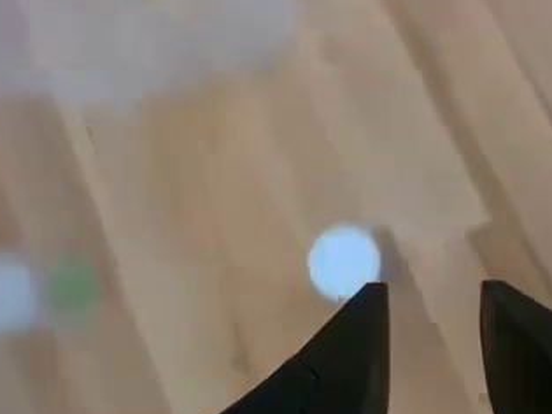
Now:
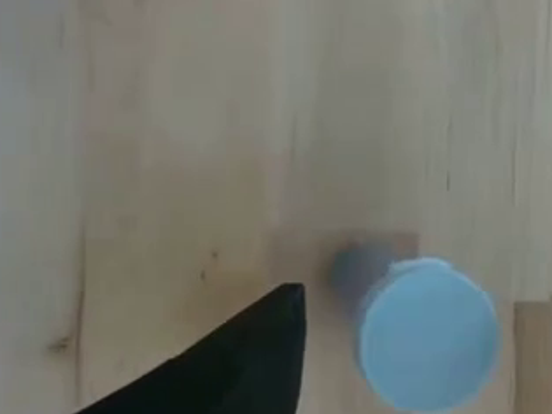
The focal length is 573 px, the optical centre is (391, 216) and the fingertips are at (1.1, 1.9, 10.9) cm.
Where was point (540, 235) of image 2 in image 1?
[461, 183]
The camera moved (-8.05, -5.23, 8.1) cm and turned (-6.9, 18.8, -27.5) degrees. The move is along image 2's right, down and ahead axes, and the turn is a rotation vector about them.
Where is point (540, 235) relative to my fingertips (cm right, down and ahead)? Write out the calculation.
Same point in image 1: (461, 183)
Lens distortion: small
Corrected for the turn = (461, 183) rotated by (6.9, -18.8, 27.5) degrees = (302, 106)
Shift in x = 302 − 540 = -238 px
Pixels from centre = 302 − 391 = -89 px
Depth = (focal length × move right − pixels from centre × move ahead) / shift = (573 × (-8.05) − (-89) × 8.1) / (-238) = (-4612.65 − (-720.9)) / (-238) = -3891.75 / (-238) = 16.4 cm
Right of the camera = (x − centre x) × depth / focal length = (540 − 391) × 16.4 / 573 = 4.3 cm
Down from the camera = (y − centre y) × depth / focal length = (235 − 216) × 16.4 / 573 = 0.5 cm
From the fingertips = (right, down, depth) − fingertips = (4.3, 0.5, 16.4) − (1.1, 1.9, 10.9) = (3.2, -1.4, 5.5) cm
Is that point where the fingertips would close? no
